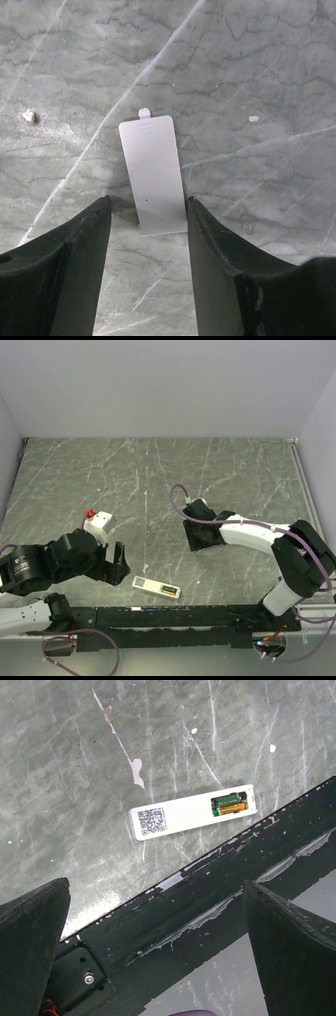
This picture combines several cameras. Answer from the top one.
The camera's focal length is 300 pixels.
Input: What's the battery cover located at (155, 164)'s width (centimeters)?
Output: 2.4 centimetres
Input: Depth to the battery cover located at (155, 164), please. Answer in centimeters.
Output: 14.2 centimetres
